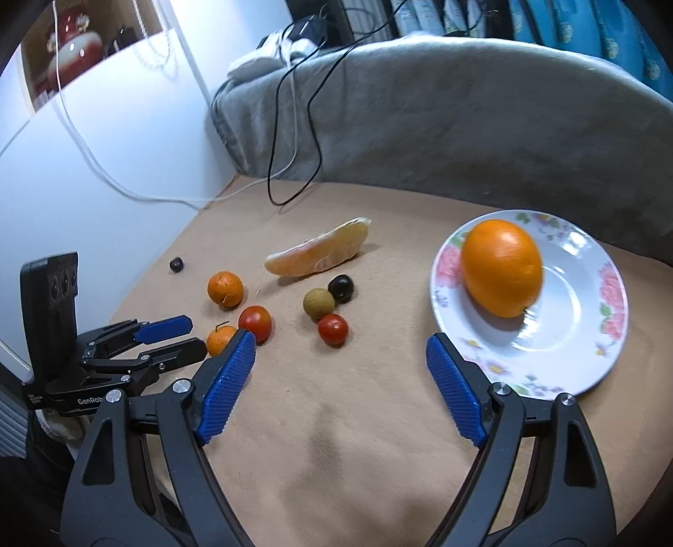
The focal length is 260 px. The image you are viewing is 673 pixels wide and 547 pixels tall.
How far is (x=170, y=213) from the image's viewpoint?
40.1 cm

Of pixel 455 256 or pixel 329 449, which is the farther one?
pixel 455 256

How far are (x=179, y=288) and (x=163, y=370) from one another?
20.9 centimetres

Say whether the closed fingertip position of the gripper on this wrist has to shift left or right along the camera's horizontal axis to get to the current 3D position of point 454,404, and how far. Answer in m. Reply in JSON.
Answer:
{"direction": "right", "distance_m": 0.041}

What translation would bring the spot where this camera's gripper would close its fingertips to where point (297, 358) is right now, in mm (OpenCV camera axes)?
(-35, 40, 75)

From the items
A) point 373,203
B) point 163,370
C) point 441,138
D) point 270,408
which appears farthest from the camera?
point 373,203

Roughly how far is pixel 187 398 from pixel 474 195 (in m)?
0.314

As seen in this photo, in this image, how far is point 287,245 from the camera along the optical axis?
30.8 centimetres

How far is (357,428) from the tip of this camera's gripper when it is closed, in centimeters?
7.9

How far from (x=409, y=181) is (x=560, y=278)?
0.211 m

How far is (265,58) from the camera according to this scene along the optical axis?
0.277 meters

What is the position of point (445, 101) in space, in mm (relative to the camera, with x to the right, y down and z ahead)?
(105, -161, 200)

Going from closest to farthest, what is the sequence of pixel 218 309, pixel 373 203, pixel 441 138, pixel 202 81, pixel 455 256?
pixel 455 256, pixel 441 138, pixel 218 309, pixel 373 203, pixel 202 81

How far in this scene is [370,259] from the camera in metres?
0.257

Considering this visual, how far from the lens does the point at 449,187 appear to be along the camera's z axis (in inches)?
10.99

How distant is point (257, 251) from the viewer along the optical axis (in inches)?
12.51

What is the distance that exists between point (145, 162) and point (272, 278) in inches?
12.88

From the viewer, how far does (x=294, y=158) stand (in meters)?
0.390

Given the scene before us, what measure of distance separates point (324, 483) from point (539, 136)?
13.14 inches

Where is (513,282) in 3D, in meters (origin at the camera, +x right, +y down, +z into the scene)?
(0.113, 0.010, 0.140)

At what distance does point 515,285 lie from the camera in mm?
140

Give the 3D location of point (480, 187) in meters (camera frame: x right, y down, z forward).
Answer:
(0.160, -0.089, 0.251)

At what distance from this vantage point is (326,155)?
0.348 meters

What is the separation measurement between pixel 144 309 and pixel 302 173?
33.2 centimetres

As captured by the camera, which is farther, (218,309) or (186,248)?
(186,248)

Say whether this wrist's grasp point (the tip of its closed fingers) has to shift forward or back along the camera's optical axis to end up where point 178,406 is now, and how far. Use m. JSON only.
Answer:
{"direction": "back", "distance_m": 0.071}

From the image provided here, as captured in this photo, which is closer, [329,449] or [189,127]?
[329,449]
